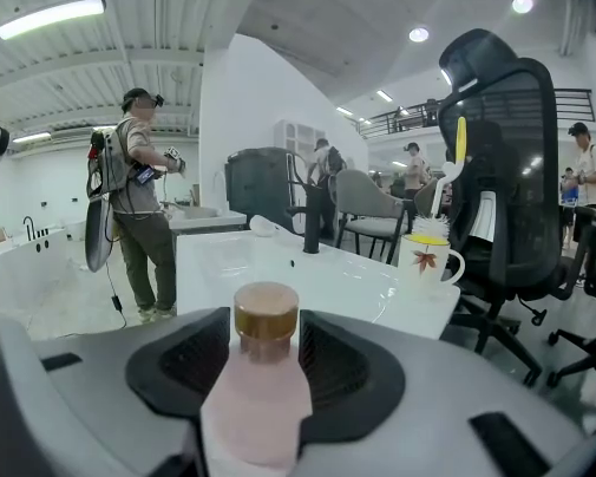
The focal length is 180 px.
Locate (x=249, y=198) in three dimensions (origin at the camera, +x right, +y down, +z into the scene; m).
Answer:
(-0.411, -0.341, 1.466)

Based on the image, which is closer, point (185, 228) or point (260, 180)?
point (185, 228)

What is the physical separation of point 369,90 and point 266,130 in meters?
5.012

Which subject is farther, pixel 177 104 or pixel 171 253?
pixel 177 104

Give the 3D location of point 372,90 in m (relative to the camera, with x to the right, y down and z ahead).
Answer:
(2.671, -4.804, 4.760)

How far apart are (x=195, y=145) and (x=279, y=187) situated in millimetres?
3826

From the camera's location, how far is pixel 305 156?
285.2 cm

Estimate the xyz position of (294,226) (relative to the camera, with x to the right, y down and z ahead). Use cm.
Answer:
(-3.1, -11.5, 165.9)

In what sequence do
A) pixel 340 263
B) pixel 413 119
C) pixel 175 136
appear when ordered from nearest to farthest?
pixel 340 263 → pixel 175 136 → pixel 413 119

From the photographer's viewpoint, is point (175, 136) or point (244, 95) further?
point (175, 136)

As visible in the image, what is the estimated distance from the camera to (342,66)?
4401mm

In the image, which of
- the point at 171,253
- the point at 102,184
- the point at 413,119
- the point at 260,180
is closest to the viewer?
the point at 102,184

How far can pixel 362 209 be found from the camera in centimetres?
104.9

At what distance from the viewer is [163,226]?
864 mm

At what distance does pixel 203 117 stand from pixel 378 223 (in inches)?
73.58

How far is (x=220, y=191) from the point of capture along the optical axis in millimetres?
1653

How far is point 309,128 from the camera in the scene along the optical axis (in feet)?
9.271

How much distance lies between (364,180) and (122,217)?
1400mm

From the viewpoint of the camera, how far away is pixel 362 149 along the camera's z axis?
399.6 centimetres

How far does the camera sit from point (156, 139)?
3.131 meters

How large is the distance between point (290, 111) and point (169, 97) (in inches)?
92.76

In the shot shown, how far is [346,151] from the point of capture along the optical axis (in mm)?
3557

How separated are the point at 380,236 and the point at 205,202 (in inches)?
61.36
